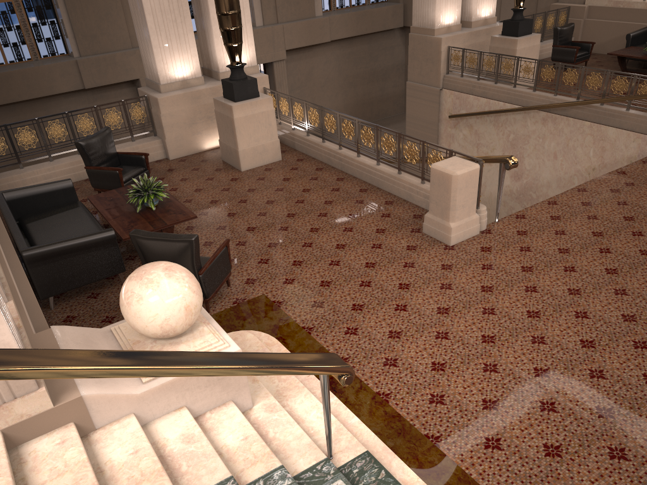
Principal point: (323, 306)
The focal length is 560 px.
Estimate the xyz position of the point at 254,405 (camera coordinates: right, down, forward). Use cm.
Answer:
(-47, 68, 381)

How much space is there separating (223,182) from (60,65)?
27.3 ft

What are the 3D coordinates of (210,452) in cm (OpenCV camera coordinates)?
(-64, 82, 312)

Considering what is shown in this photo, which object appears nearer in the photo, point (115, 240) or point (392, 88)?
point (115, 240)

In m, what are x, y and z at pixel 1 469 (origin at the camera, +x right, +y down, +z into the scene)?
(-1.52, 0.77, 2.62)

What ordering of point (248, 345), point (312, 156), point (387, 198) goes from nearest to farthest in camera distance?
point (248, 345) → point (387, 198) → point (312, 156)

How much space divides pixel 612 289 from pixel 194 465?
4117mm

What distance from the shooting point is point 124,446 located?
3.04 metres

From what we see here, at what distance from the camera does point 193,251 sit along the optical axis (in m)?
4.84

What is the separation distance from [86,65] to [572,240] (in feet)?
41.3

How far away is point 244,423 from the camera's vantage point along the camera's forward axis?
3470 millimetres

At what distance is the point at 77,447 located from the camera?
9.49 ft

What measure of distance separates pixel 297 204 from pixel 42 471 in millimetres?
5077

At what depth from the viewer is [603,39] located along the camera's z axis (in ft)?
42.5

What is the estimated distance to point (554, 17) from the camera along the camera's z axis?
517 inches

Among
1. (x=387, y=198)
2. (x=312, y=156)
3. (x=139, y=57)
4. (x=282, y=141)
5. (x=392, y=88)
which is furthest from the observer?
(x=392, y=88)

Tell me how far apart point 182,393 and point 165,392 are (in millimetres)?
112

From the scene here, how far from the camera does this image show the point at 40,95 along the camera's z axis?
1346 cm

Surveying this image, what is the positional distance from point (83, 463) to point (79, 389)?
447mm

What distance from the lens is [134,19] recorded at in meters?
8.64

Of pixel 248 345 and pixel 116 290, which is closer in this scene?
pixel 248 345

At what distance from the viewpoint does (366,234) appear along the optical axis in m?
6.41

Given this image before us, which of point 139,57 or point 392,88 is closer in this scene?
point 139,57
